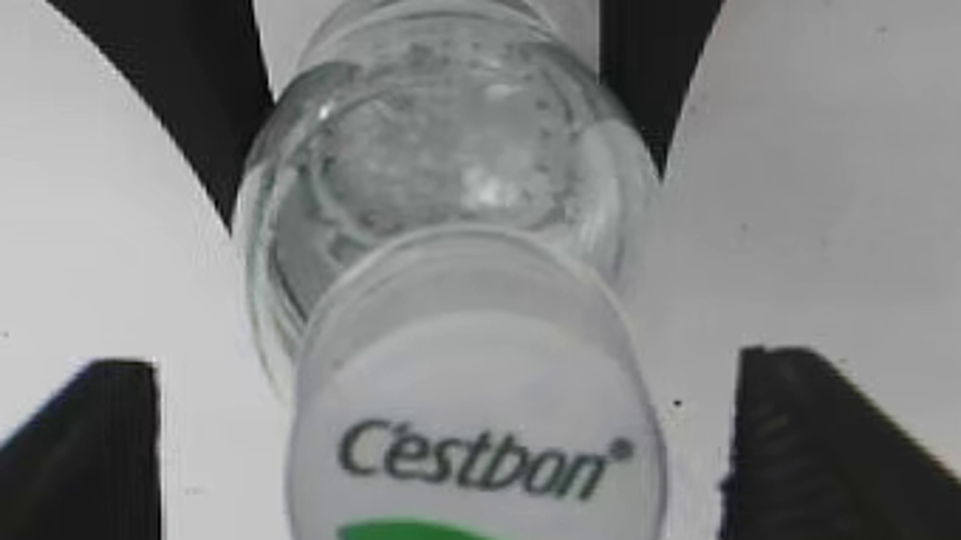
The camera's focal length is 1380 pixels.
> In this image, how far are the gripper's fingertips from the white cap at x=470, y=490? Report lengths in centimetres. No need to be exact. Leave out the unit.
1
